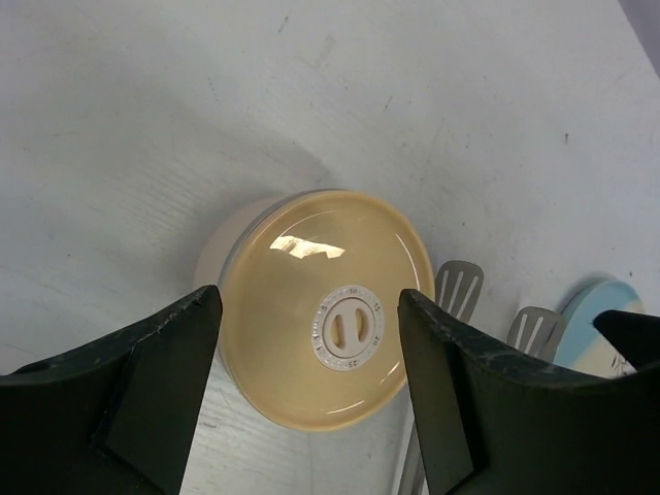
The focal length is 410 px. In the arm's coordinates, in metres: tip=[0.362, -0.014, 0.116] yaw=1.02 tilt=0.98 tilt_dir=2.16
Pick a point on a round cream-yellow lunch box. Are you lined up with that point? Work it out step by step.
Round cream-yellow lunch box: at (288, 277)
Spot straight below the gripper: (272, 288)
Offset right in the image ≈ 0.007 m
Offset up in the image ≈ 0.003 m
Image right, in the arm's axes = (cos(yaw), sin(yaw)) = (cos(1.02), sin(1.02)) = (0.523, 0.852)
Image up, in the arm's axes = (-sin(yaw), cos(yaw)) = (-0.852, 0.523)
Move = offset right × image right + offset up × image up = 0.007 × (0.523, 0.852) + 0.003 × (-0.852, 0.523) = (0.001, 0.008) m
Target = tip + move = (0.362, -0.014) + (0.001, 0.008) = (0.363, -0.006) m
Distance to move = √(0.001² + 0.008²) = 0.008 m
Lined up (within 0.02 m)? 0.008 < 0.02, so yes
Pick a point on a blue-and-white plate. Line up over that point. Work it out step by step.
Blue-and-white plate: at (582, 332)
Spot straight below the gripper: (272, 288)
Offset right in the image ≈ 0.372 m
Offset up in the image ≈ -0.074 m
Image right, in the arm's axes = (cos(yaw), sin(yaw)) = (cos(1.02), sin(1.02)) = (0.523, 0.852)
Image up, in the arm's axes = (-sin(yaw), cos(yaw)) = (-0.852, 0.523)
Move = offset right × image right + offset up × image up = 0.372 × (0.523, 0.852) + (-0.074) × (-0.852, 0.523) = (0.258, 0.278) m
Target = tip + move = (0.362, -0.014) + (0.258, 0.278) = (0.620, 0.264) m
Distance to move = √(0.258² + 0.278²) = 0.379 m
Already lined up (within 0.02 m)? 0.379 ≥ 0.02, so no
